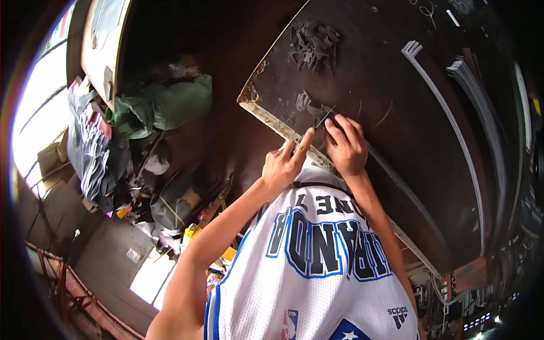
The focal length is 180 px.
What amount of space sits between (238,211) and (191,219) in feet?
4.458

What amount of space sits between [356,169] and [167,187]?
1752 millimetres

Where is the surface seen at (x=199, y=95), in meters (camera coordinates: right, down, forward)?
(-0.591, -0.543, 1.073)

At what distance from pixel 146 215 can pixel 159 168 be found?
3.020ft

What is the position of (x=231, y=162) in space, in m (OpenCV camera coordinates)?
(-0.535, -0.086, 1.793)

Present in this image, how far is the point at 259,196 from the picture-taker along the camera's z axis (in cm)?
37.2

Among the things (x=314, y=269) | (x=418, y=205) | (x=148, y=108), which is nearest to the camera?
(x=314, y=269)

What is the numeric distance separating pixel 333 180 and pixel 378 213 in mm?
147

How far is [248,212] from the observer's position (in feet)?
1.186

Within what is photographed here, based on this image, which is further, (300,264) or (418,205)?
(418,205)

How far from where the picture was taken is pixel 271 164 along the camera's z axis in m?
0.371

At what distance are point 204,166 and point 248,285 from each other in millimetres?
1926

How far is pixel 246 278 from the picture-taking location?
17.0 cm

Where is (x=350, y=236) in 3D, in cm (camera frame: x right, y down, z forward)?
(9.9, 9.4, 22.3)

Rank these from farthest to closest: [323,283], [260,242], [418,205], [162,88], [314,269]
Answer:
[162,88], [418,205], [260,242], [314,269], [323,283]

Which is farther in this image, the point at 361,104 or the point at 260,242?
the point at 361,104

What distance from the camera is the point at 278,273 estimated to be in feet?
0.553

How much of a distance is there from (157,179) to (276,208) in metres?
2.968

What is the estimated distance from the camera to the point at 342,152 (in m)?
0.313

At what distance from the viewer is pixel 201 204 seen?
1.571m

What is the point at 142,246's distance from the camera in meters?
2.130

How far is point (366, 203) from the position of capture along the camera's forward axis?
0.335m

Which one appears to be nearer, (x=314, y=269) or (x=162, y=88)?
(x=314, y=269)
